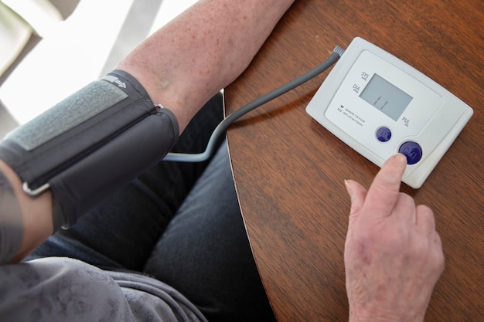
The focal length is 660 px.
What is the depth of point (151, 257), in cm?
86.1
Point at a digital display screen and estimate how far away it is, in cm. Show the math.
Location: (386, 96)
Edge pixels: (366, 85), (404, 109)
Apparent size = √((404 − 366)² + (109 − 85)²) = 45 px
True size ≈ 4.6 cm
Distance from the camera = focal length × true size / apparent size = 660 × 4.6 / 45 = 67.5 cm
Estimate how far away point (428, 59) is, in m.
0.707
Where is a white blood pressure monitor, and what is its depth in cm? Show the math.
Location: (388, 110)
Edge pixels: (328, 76), (450, 144)
Apparent size = √((450 − 328)² + (144 − 76)²) = 140 px
True size ≈ 14.4 cm
Distance from the camera = focal length × true size / apparent size = 660 × 14.4 / 140 = 67.9 cm
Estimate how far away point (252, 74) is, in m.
0.737
